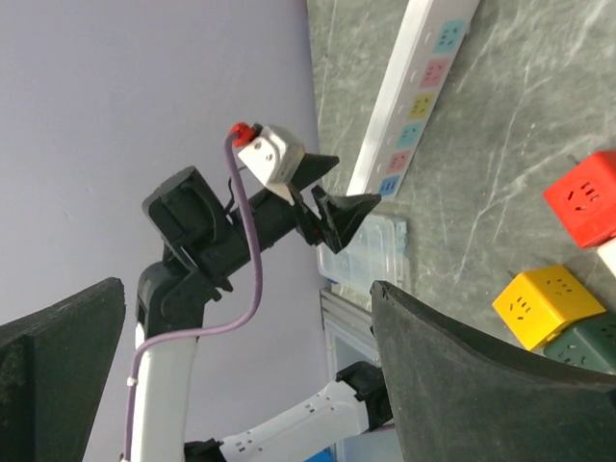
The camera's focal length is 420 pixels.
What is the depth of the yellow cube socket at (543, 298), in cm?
37.7
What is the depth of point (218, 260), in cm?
43.5
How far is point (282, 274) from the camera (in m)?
0.854
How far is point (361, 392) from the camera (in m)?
0.568
